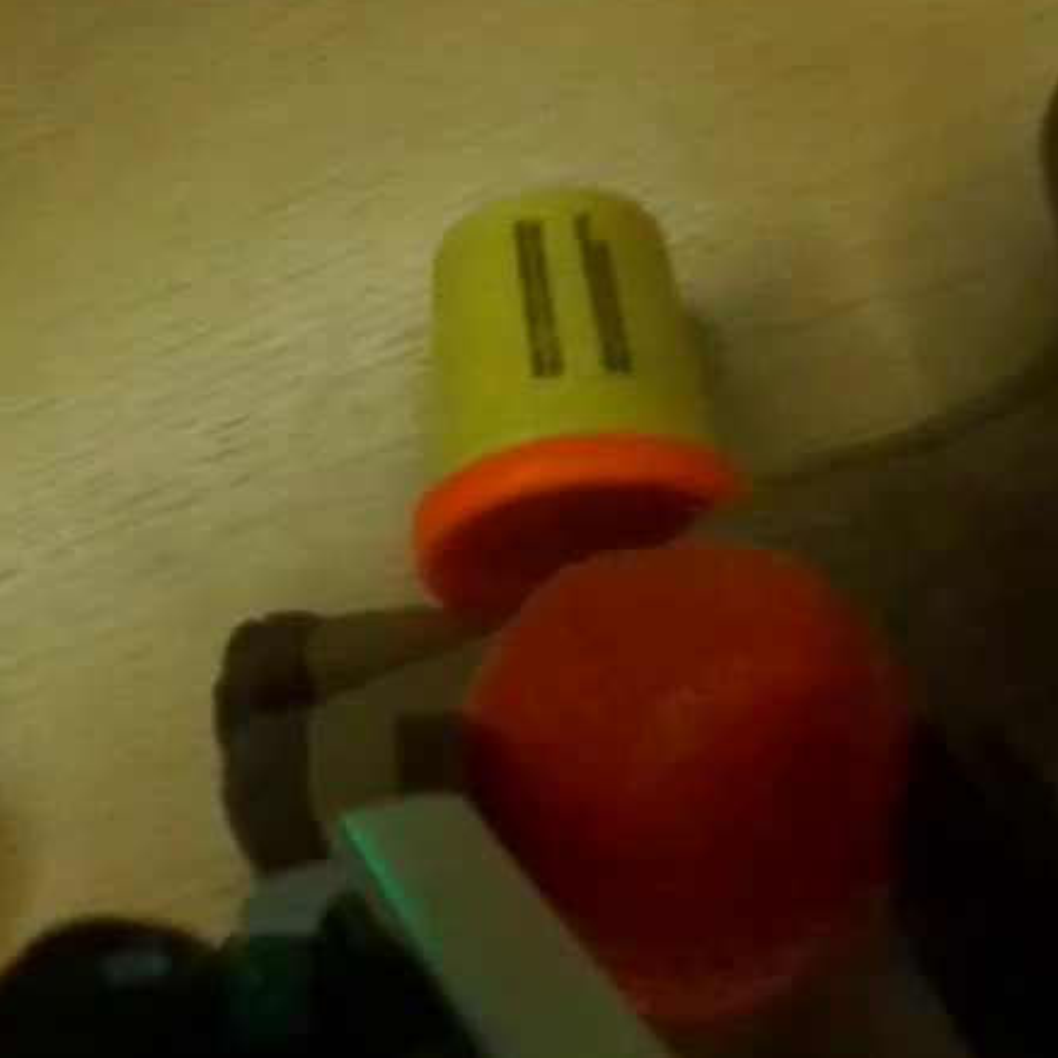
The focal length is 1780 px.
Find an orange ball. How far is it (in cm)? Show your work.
Position in the image: (683, 710)
Opposite edges: (556, 577), (851, 936)
Size in pixels = sqrt((851 - 556)**2 + (936 - 577)**2) = 465 px
Physical size ~ 4.2 cm
Depth = focal length * physical size / size in pixels = 1780 * 4.2 / 465 = 16.1 cm
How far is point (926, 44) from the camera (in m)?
0.294
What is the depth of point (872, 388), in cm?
28.2
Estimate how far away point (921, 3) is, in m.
0.296
